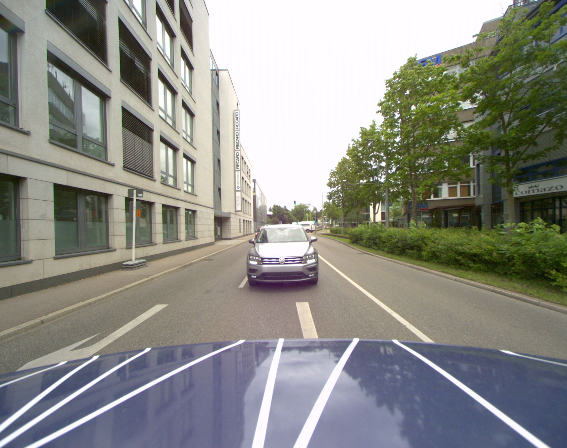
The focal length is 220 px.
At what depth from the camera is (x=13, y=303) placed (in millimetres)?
4924

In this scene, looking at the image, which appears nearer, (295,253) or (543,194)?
(295,253)

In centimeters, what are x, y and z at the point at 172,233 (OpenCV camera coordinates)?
(-637, 54, 1264)

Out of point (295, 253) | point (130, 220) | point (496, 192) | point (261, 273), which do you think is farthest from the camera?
point (496, 192)

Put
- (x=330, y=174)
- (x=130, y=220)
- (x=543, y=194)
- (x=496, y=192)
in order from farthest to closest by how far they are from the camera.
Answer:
(x=330, y=174) > (x=496, y=192) > (x=543, y=194) > (x=130, y=220)

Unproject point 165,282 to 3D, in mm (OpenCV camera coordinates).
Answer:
(-3926, 1925, 7297)

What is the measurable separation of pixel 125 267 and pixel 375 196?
26.2 meters

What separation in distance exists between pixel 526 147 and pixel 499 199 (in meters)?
8.10

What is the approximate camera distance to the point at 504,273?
571 cm

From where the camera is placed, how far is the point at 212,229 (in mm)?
19343

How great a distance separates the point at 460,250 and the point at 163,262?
11.9 metres

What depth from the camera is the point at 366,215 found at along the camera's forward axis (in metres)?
69.3

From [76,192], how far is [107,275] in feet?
9.48

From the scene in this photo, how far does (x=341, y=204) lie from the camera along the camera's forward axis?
4437 centimetres

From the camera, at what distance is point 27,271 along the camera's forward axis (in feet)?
17.2

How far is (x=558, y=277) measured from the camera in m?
4.83

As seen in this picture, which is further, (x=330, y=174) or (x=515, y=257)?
(x=330, y=174)

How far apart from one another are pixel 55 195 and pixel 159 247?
5302 millimetres

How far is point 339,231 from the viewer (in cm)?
4016

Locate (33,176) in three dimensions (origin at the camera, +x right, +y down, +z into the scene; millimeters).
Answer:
(-6191, -1180, 5474)

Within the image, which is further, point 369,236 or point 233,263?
point 369,236

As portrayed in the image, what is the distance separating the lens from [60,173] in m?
6.10

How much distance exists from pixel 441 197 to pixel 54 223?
3264cm
